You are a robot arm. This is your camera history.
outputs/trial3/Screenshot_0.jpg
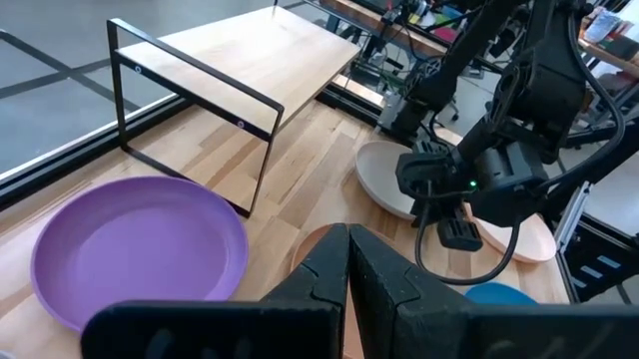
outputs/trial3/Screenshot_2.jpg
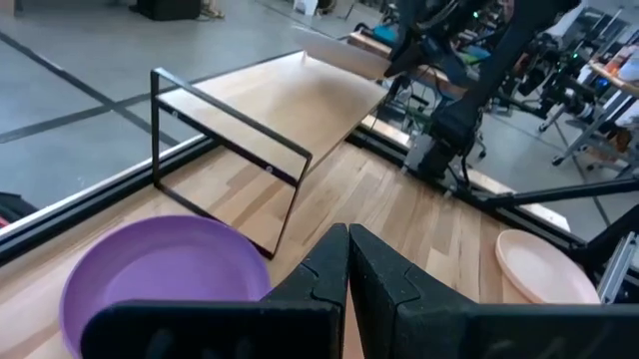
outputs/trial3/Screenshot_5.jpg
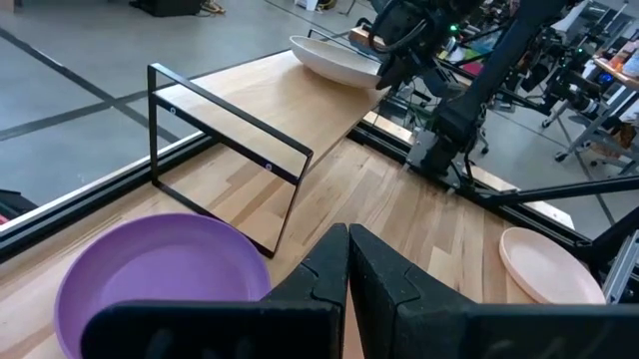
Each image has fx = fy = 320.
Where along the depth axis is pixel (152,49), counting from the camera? Approx. 259.9 cm.
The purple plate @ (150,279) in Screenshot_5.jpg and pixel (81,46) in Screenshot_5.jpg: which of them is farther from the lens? Pixel (81,46) in Screenshot_5.jpg.
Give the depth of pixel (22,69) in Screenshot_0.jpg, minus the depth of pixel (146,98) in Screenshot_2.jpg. -42.9 cm.
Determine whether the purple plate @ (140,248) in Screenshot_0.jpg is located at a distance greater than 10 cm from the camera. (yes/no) Yes.
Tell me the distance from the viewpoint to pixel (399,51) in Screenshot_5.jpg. Approx. 43.6 cm.
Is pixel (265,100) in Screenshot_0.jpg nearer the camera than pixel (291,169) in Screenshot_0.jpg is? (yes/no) Yes.
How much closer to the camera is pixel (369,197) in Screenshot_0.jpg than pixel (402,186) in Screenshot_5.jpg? 10.3 cm.
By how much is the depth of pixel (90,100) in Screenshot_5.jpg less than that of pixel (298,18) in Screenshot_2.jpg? 278.2 cm.
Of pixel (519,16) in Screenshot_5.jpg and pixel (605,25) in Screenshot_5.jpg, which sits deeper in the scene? Pixel (605,25) in Screenshot_5.jpg.
